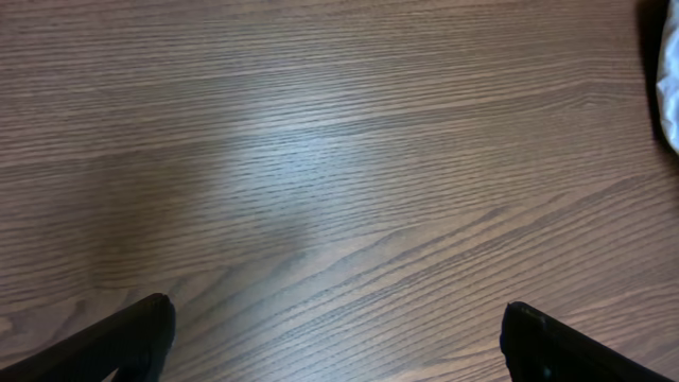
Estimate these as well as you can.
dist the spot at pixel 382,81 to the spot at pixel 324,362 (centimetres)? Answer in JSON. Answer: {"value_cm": 23}
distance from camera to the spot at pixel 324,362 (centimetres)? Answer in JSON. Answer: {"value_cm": 27}
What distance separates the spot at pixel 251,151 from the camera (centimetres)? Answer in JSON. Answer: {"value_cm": 25}
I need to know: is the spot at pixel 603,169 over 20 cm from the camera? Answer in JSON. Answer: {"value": true}
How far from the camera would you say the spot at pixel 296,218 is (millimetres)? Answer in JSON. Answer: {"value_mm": 259}
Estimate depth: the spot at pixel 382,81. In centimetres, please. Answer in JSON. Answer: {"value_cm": 27}
